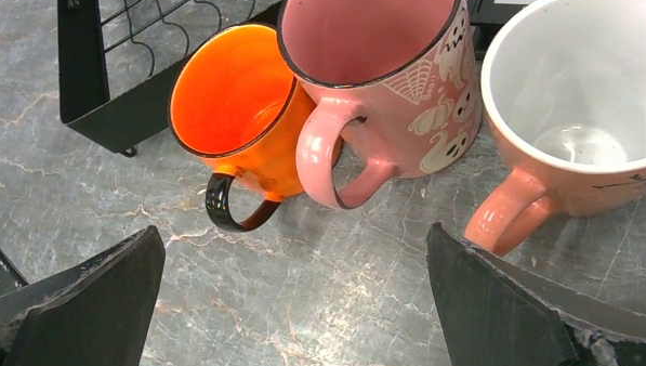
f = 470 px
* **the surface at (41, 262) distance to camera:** 15.6 inches.
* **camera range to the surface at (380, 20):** 10.3 inches.
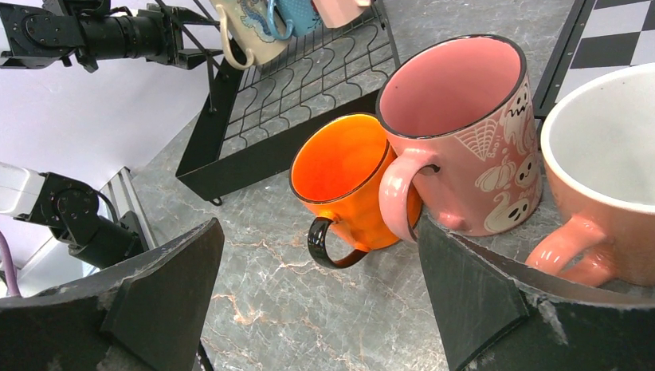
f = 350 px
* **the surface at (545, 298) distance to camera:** 2.6 inches.
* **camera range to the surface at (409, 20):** 19.8 inches.
